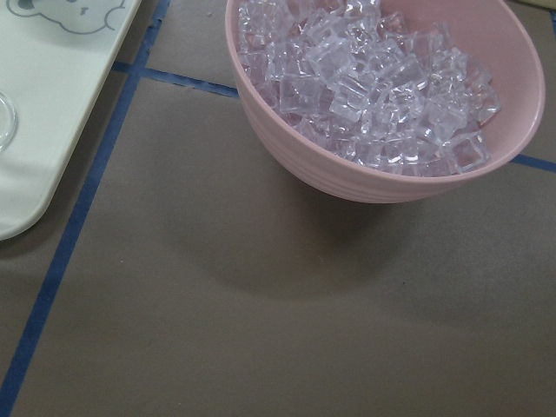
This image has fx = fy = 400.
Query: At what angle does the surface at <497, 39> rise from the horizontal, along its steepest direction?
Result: 77 degrees.
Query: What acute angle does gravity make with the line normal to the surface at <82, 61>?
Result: 0 degrees.
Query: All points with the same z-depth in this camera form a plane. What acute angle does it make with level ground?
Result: 26 degrees.
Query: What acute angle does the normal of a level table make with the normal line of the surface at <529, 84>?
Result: 76 degrees.
